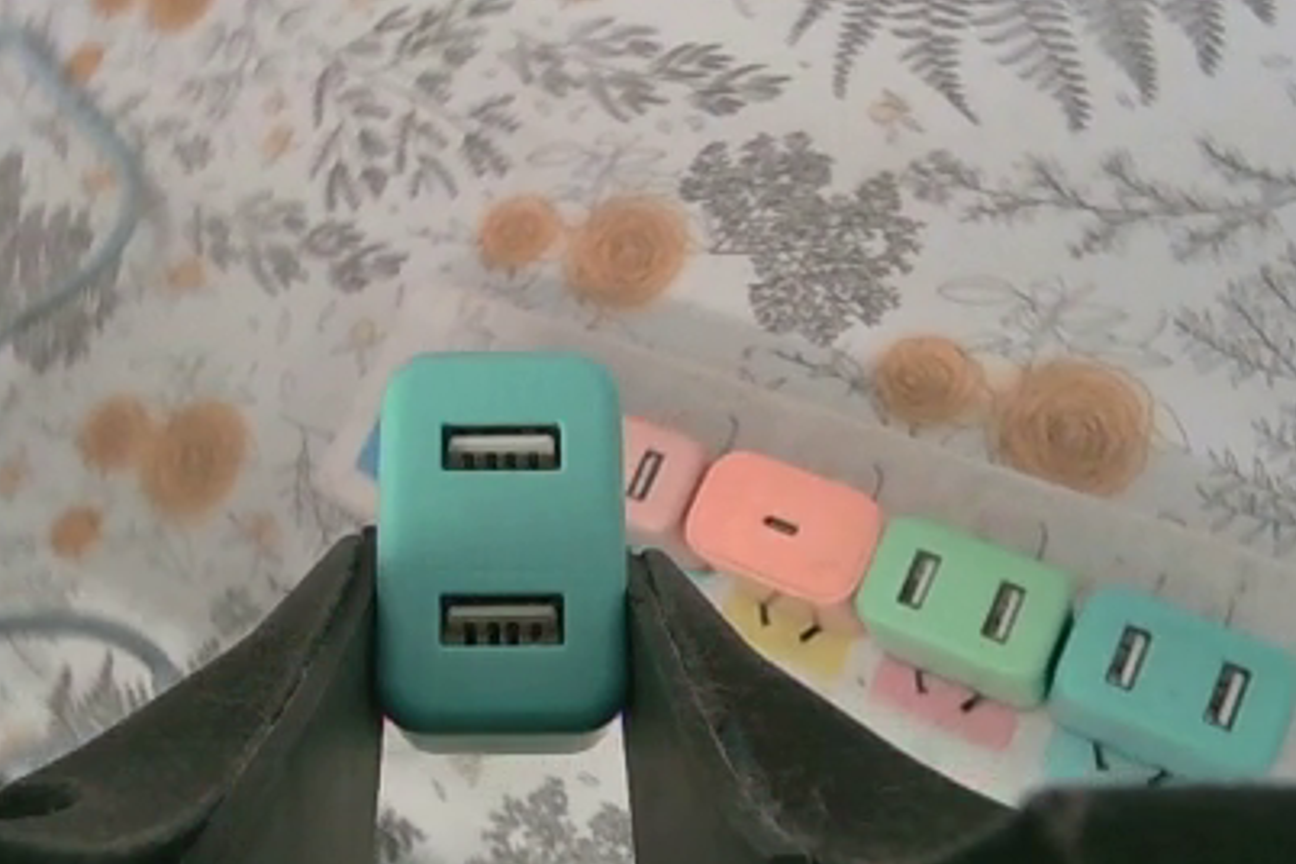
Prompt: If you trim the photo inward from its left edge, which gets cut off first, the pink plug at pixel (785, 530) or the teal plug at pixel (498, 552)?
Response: The teal plug.

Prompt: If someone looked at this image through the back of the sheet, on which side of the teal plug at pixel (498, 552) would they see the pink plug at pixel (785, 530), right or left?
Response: Left.

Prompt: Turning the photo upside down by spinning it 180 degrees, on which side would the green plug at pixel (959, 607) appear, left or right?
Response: Left.

